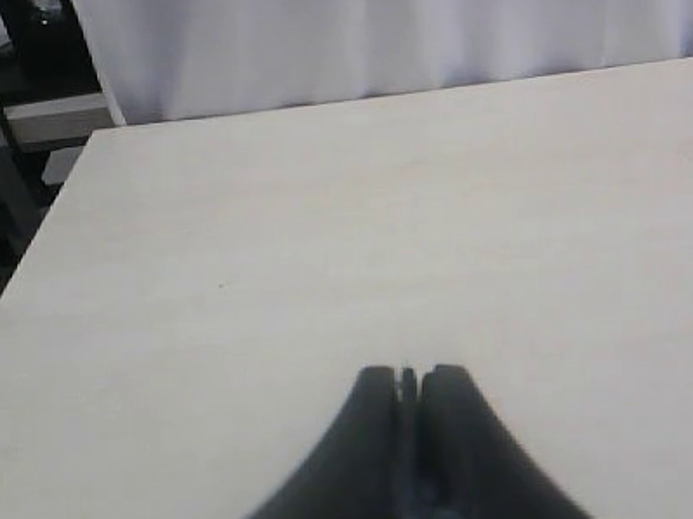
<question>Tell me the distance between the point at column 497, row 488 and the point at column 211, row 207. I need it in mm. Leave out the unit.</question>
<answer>511</answer>
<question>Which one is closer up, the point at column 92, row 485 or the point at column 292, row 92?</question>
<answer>point at column 92, row 485</answer>
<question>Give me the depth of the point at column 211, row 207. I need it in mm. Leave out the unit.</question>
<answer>579</answer>
